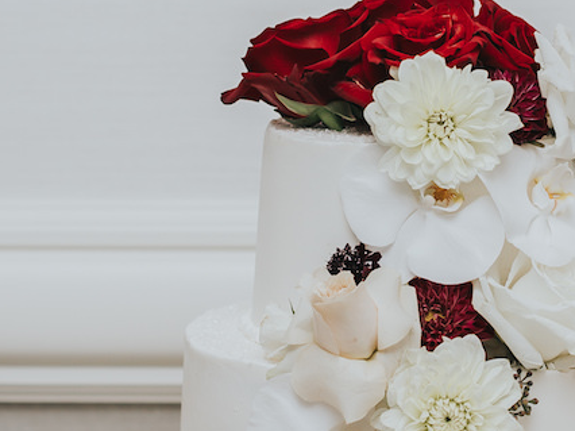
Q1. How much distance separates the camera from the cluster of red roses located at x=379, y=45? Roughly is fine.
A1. about 1.18 meters

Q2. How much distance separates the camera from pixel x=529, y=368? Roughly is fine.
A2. about 1.17 meters

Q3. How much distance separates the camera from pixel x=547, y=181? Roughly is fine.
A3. about 1.19 meters

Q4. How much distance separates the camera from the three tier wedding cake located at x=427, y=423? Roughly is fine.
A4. about 1.13 meters

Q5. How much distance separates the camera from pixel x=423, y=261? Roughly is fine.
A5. about 1.16 meters

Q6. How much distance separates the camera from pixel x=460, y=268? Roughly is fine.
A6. about 1.16 meters

